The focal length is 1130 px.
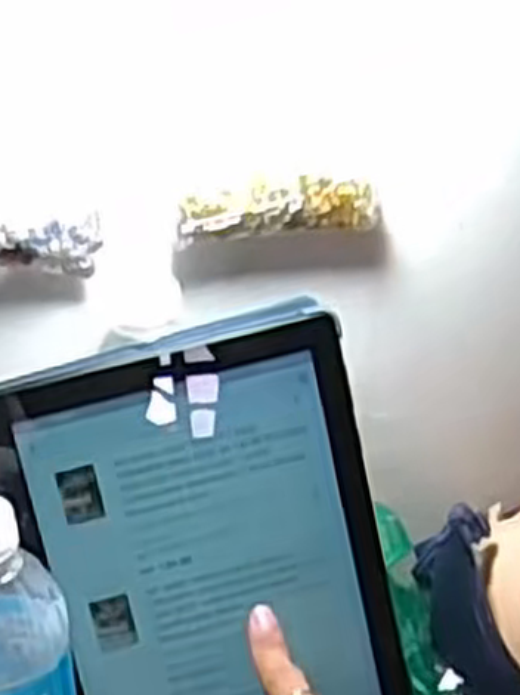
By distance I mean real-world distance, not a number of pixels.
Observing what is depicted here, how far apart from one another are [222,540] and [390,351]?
0.146 m

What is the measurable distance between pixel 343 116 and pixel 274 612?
0.219m

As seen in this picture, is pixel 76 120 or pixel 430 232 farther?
pixel 430 232

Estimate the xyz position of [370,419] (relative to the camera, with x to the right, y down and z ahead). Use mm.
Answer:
(57, 38, 596)

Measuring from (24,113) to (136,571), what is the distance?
0.200 m

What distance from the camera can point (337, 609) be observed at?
1.631 ft

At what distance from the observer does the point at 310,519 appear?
49.3 cm

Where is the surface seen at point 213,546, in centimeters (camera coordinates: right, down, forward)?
(-2.0, 8.7, 48.8)

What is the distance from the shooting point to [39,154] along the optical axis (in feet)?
1.615

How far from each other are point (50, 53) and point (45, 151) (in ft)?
0.129

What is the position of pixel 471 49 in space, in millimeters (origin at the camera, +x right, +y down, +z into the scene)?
(91, -127, 514)

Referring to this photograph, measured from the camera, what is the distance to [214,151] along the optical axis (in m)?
0.504

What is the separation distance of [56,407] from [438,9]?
0.757 ft

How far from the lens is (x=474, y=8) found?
19.80 inches

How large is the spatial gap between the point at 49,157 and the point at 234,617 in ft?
0.705

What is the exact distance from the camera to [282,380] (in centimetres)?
48.4

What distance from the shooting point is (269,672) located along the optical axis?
461mm

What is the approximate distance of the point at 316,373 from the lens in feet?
1.599

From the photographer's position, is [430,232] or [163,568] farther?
[430,232]

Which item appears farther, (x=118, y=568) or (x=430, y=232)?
(x=430, y=232)

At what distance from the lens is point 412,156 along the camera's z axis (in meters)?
0.529
